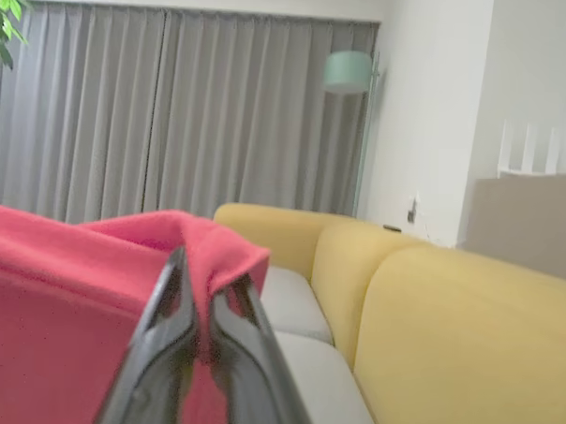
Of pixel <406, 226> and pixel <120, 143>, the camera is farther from pixel <120, 143>.
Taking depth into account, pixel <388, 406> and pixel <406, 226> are 1.27 metres apart.
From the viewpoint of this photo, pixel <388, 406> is 1.00 metres away.
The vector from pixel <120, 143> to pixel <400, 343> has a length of 2.96 metres.
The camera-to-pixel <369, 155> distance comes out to 3.25 metres.
